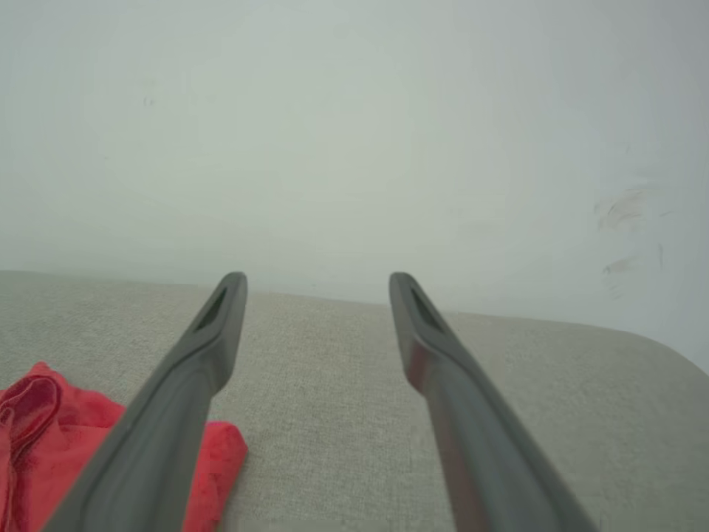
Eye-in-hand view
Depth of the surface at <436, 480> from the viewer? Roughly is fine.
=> The camera is 10 inches from the surface at <436, 480>.
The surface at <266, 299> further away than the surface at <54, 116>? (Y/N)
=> N
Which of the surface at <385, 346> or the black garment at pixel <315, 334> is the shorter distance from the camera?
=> There isn't a black garment in this view.
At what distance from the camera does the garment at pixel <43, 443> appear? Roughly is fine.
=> The camera is 8 inches from the garment at pixel <43, 443>.
